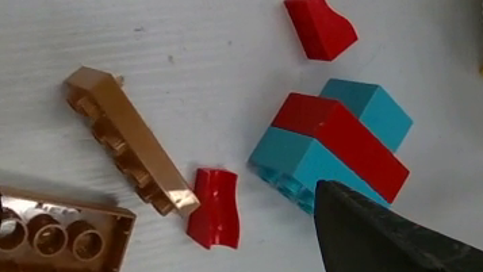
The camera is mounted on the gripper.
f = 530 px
- Is the red block near (322, 119) on the gripper's line, within 5 cm? Return a boolean.
- false
- Is the brown lego near (96, 96) on the gripper's line, within 1 cm? Return a boolean.
- false
- How far in front of the tool tip does the brown lego near (96, 96) sit along the gripper's axis, ignoring sideways offset?
- roughly 4.0 cm
